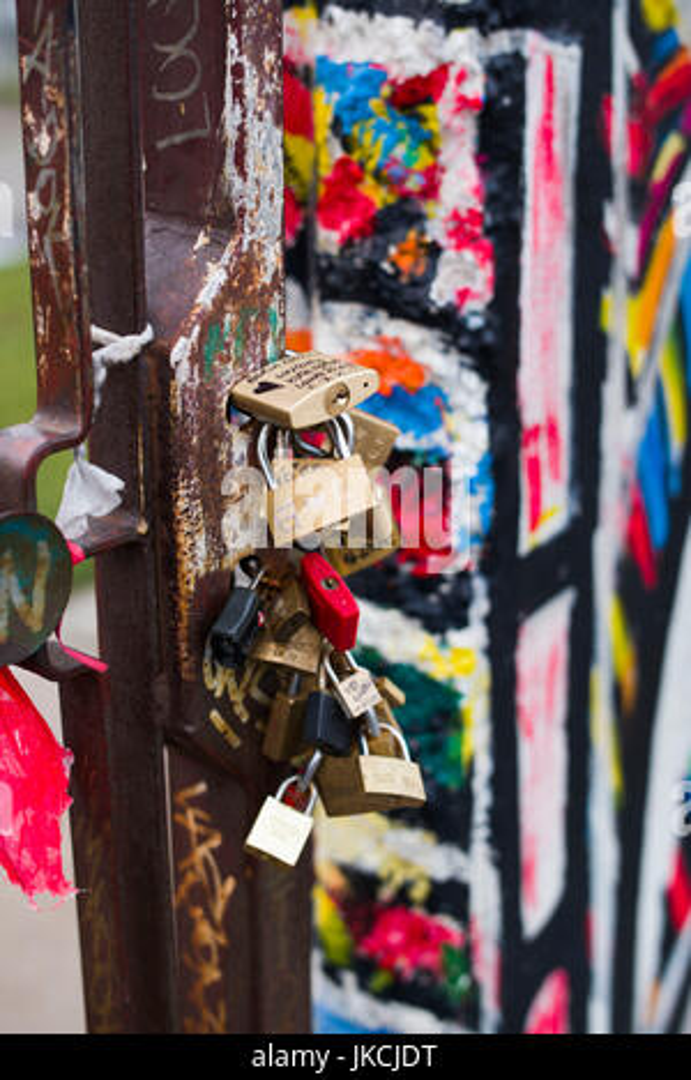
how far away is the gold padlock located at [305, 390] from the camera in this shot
65.7 centimeters

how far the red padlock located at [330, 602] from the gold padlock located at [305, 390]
7.9 centimeters

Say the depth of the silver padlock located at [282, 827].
69.7 centimeters

